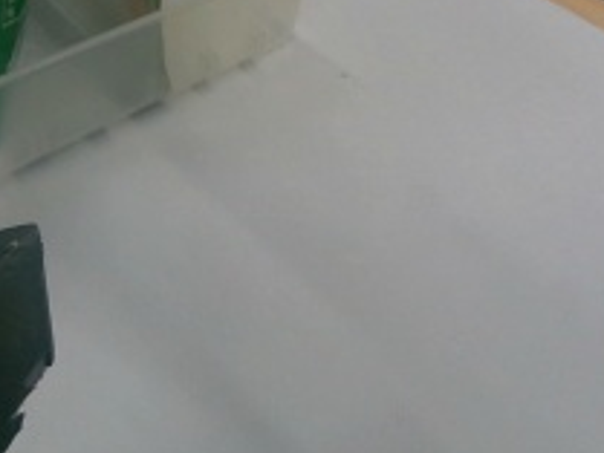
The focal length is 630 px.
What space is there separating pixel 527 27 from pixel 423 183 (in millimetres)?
125

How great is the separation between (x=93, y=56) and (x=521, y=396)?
0.18 meters

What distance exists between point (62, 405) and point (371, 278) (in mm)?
107

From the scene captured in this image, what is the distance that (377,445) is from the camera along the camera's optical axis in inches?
7.34

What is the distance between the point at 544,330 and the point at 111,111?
0.17 metres

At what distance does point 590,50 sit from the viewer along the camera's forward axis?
12.17 inches

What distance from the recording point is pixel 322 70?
28.1 centimetres

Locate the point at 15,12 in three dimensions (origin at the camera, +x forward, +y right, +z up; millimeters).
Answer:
(185, -87, 65)

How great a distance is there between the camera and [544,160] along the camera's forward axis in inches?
10.27

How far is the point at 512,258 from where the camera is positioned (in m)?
0.23

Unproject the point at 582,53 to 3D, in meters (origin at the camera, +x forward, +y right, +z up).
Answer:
(0.306, 0.136, 0.084)

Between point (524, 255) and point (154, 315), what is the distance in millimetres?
133

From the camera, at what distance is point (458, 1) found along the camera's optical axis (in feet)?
1.06

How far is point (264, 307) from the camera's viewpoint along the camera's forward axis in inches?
8.24

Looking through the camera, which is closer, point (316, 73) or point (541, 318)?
point (541, 318)

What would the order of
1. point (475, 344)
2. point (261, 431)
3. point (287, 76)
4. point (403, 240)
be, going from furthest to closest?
point (287, 76), point (403, 240), point (475, 344), point (261, 431)

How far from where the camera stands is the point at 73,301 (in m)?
0.20

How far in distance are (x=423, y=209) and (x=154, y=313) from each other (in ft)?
0.35

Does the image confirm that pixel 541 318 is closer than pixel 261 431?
No

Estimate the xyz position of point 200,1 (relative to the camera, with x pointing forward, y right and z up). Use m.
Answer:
(0.225, -0.037, 0.082)

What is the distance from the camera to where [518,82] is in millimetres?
289

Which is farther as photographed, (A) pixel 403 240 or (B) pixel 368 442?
(A) pixel 403 240

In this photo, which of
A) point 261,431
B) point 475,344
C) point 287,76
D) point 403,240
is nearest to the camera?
point 261,431
